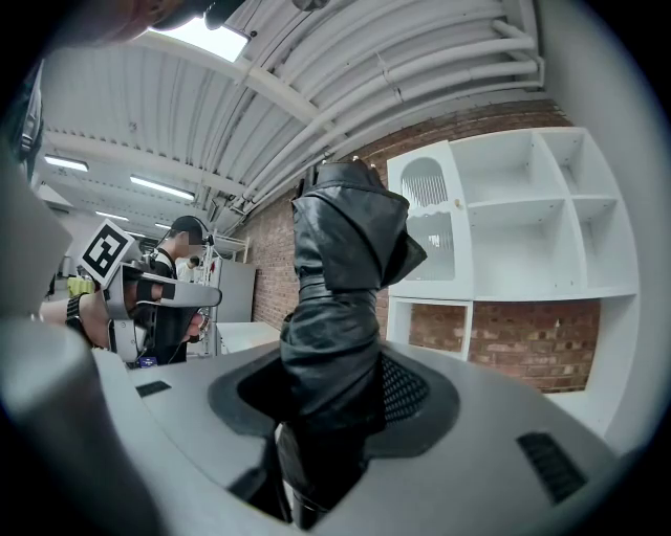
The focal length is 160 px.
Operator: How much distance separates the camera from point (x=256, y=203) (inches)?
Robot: Its depth is about 84.2 inches.
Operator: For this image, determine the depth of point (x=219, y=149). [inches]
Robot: Looks like 58.0 inches.
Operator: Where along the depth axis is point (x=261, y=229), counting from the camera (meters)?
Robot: It's 2.285 meters away.
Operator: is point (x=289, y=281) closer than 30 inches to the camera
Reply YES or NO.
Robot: NO
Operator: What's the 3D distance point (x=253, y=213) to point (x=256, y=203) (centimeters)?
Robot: Roughly 69.6 centimeters in a straight line.
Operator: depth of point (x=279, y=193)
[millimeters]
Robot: It's 2001 millimeters away.
